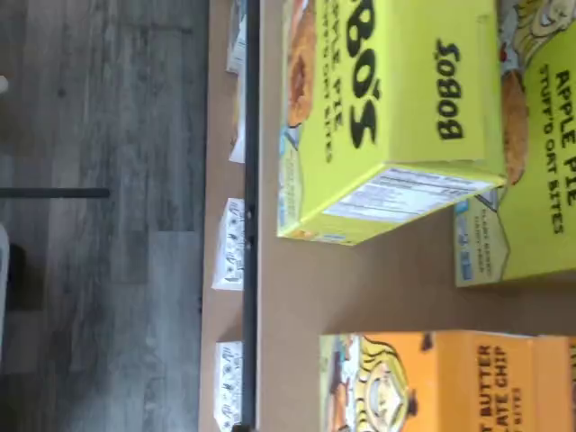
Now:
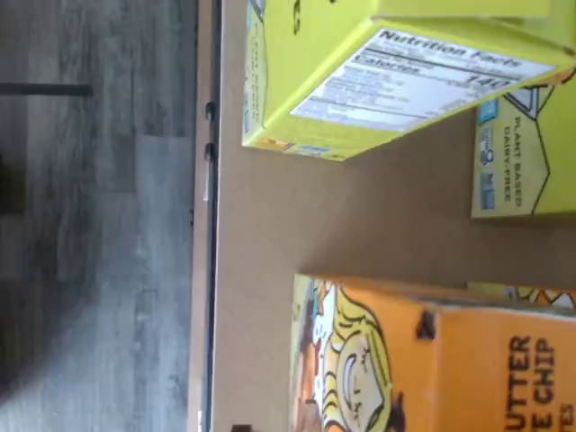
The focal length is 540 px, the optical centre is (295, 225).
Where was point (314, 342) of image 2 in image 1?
[343, 381]
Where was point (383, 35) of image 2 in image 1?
[391, 170]
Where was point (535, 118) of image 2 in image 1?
[495, 210]
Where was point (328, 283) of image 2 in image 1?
[352, 335]
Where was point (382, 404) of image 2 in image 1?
[401, 402]
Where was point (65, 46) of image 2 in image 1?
[85, 154]
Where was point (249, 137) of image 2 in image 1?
[285, 229]
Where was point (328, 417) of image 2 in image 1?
[361, 430]
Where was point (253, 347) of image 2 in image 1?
[290, 396]
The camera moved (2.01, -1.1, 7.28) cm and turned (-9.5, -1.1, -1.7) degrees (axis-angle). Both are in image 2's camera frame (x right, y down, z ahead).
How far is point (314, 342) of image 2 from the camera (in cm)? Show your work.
Match in image 1: (343, 381)
Lens distortion: small
Corrected for the turn = (343, 381) rotated by (9.5, 1.1, 1.7) degrees = (349, 289)
Shift in y = 289 − 342 = -53 px
Pixels from centre = 289 − 225 = 64 px
Depth = (focal length × move down − pixels from centre × move ahead) ÷ shift = (540 × (-1.1) − 64 × 7.28) ÷ (-53) = (-594 − 465.92) ÷ (-53) = -1059.92 ÷ (-53) = 20.0 cm
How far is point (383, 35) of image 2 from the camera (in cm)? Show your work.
Match in image 1: (391, 170)
Lens distortion: small
Corrected for the turn = (391, 170) rotated by (9.5, 1.1, 1.7) degrees = (408, 80)
Shift in y = 80 − 35 = 45 px
Pixels from centre = 80 − 225 = -145 px
Depth = (focal length × move down − pixels from centre × move ahead) ÷ shift = (540 × (-1.1) − (-145) × 7.28) ÷ 45 = (-594 − (-1055.6)) ÷ 45 = 461.6 ÷ 45 = 10.3 cm
